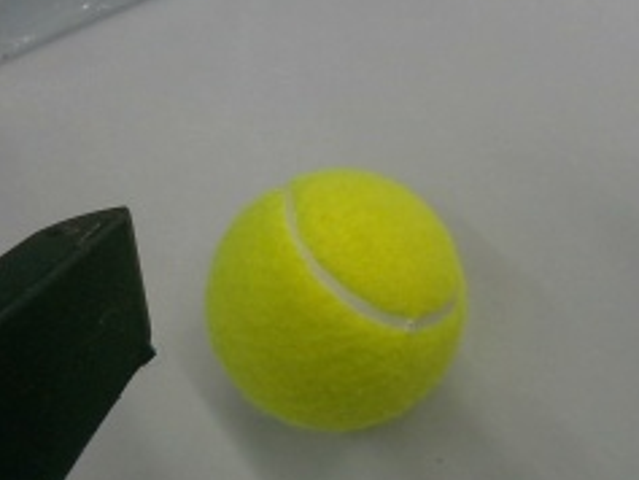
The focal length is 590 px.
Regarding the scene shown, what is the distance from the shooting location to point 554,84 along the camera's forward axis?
0.237 metres

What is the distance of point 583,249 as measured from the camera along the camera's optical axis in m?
0.193

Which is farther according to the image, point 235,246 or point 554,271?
point 554,271

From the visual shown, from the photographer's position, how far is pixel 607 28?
0.827 feet

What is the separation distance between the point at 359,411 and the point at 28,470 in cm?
8.4

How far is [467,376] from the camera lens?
0.175 meters

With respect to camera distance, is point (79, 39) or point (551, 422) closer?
point (551, 422)

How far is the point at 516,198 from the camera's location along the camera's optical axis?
20.8 centimetres

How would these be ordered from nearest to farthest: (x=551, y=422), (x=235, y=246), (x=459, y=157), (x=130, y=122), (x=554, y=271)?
(x=235, y=246) < (x=551, y=422) < (x=554, y=271) < (x=459, y=157) < (x=130, y=122)

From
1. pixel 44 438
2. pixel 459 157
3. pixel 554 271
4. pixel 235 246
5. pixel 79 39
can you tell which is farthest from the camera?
pixel 79 39

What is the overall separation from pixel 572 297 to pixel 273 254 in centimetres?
10.8

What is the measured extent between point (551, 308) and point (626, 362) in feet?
0.091

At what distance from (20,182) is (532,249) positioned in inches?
7.62

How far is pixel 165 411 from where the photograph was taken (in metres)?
0.182

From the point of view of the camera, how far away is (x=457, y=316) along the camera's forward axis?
0.470 ft

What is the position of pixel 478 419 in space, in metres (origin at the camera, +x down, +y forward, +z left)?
(0.053, 0.168, -0.047)

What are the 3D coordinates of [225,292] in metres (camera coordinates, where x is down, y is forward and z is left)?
(0.012, 0.142, 0.022)

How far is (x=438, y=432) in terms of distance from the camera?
168 mm

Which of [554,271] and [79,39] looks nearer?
[554,271]

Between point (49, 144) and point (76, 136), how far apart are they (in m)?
0.011

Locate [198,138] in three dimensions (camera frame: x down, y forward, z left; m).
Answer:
(-0.040, 0.241, 0.047)

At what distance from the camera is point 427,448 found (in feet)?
0.543
